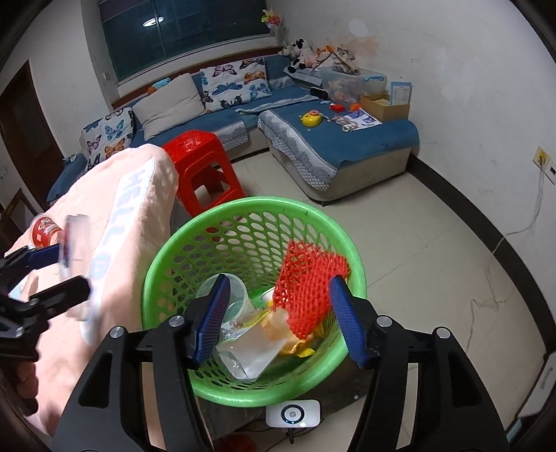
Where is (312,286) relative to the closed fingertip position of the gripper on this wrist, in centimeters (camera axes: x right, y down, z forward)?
(3.9, 3.8, 12.4)

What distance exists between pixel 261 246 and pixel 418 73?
1318 millimetres

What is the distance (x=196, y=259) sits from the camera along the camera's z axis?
0.317 m

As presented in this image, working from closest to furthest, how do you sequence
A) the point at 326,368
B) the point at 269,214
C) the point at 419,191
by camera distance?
the point at 326,368 < the point at 269,214 < the point at 419,191

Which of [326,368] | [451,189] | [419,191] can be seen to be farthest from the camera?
[419,191]

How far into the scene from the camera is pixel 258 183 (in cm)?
136.7

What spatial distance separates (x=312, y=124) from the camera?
106.6cm

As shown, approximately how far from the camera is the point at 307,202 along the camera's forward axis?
1197 millimetres

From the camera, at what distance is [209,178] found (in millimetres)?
1238

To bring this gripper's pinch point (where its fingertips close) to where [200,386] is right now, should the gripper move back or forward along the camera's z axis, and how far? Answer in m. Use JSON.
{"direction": "forward", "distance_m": 0.021}

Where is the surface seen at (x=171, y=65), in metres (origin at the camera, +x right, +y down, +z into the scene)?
(-1.283, -1.881, 1.758)

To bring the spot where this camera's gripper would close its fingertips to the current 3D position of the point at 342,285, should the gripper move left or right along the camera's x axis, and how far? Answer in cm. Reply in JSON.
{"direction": "right", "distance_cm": 3.1}

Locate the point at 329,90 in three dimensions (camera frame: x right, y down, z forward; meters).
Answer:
(0.356, -0.960, 1.281)

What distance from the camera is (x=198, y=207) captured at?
903 millimetres

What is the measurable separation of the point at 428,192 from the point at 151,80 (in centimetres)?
296.5

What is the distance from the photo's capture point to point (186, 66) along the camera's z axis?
72.48 inches

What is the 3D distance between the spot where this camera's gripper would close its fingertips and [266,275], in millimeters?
301

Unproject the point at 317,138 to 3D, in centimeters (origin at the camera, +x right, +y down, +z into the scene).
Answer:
(18.6, -42.7, 98.3)

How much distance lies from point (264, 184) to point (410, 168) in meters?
1.007

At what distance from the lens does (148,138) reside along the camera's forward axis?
57.81 inches

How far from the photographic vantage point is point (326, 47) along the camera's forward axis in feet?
4.431

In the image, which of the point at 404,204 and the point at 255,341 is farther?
the point at 404,204

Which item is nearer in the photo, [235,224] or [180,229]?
[180,229]

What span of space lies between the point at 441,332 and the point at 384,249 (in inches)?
38.28

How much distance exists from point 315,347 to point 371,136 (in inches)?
40.35

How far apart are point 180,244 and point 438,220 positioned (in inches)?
49.58
